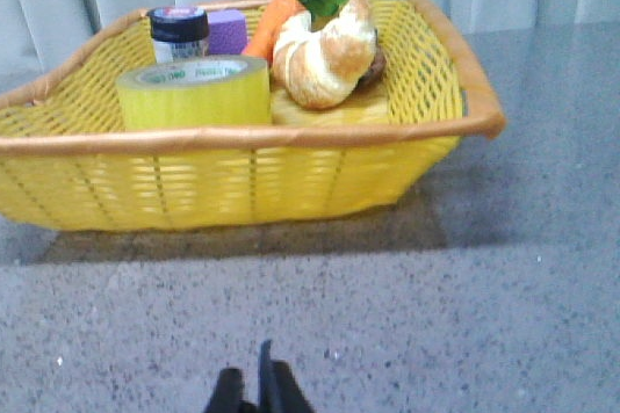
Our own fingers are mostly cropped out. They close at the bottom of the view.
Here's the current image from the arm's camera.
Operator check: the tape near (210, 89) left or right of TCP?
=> Left
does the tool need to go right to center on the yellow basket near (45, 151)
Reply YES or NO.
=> NO
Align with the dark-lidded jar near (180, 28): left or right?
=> Left
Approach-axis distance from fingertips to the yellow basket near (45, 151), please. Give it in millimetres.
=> 166 mm
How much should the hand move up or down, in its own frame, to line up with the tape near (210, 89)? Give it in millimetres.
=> Up: 40 mm
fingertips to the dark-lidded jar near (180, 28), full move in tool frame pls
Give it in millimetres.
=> Left: 57 mm; up: 78 mm; forward: 388 mm
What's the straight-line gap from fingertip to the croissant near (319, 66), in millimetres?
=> 380 mm
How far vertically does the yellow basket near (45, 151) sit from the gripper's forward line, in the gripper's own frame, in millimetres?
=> Up: 22 mm
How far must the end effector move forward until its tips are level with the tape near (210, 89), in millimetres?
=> 291 mm
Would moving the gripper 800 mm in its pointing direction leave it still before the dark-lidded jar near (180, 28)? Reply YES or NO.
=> NO
